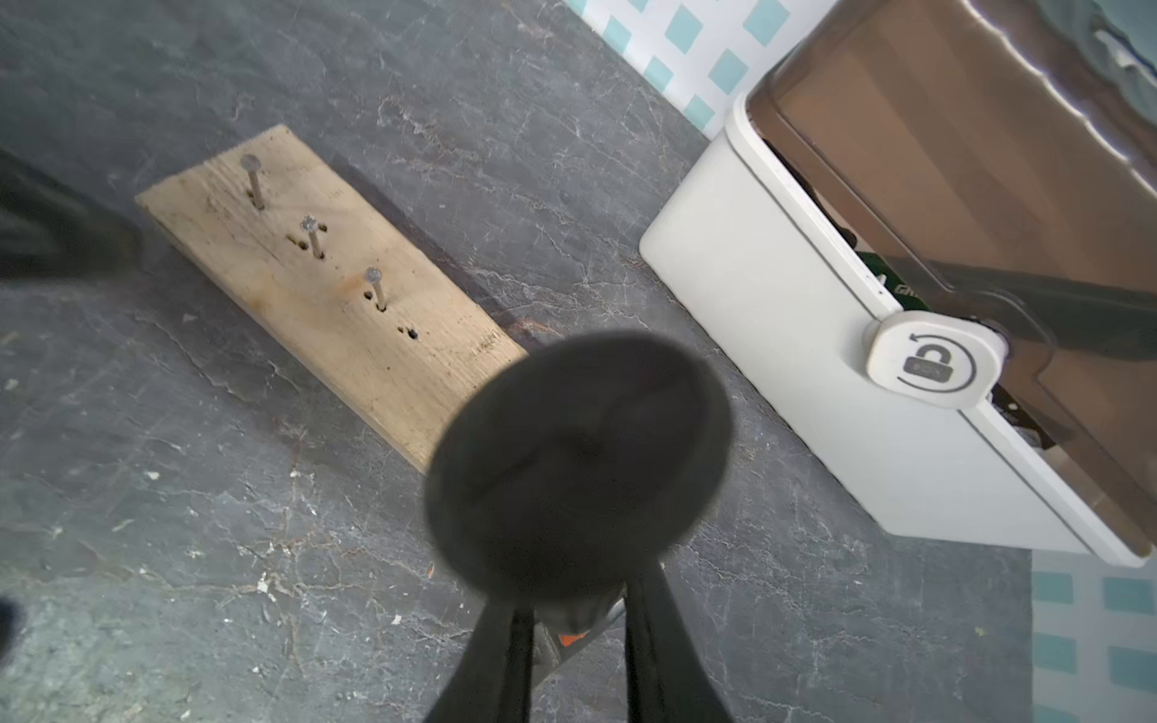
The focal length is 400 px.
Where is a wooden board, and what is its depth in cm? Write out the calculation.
Position in the image: (404, 380)
Edges: (276, 338), (385, 220)
Size in the image = sqrt((385 - 276)^2 + (338 - 220)^2) = 161 px
Physical size ≈ 8.2 cm
Distance from the camera = focal length * physical size / size in the image = 400 * 8.2 / 161 = 20.4 cm
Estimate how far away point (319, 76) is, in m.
0.29
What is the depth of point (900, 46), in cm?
17.0
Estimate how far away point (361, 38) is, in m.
0.32
